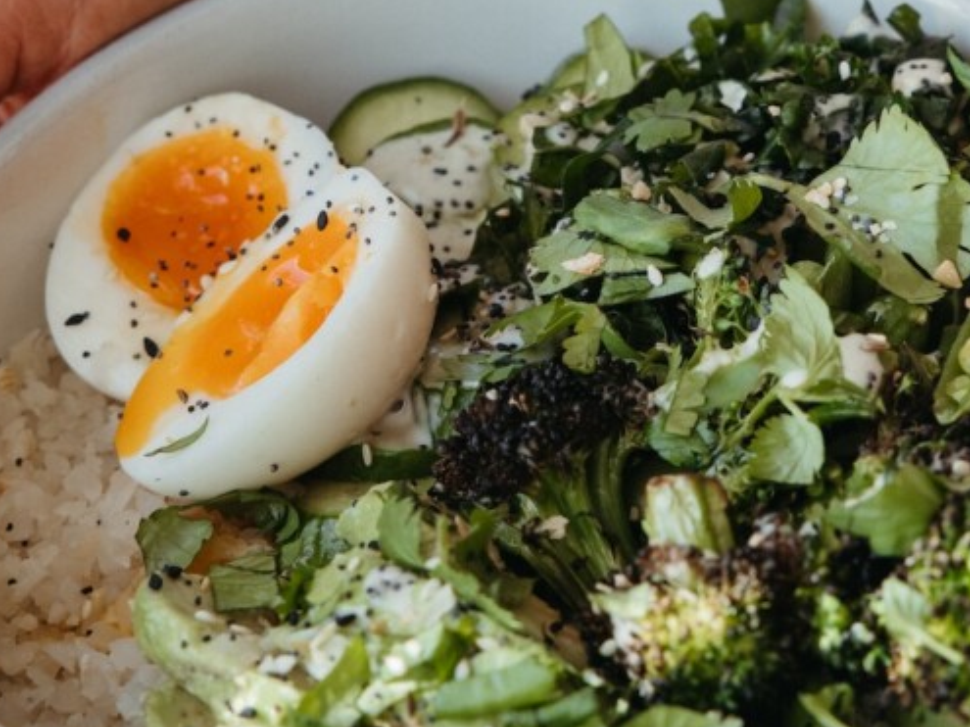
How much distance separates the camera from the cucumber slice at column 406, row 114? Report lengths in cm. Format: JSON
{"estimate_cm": 60.2}
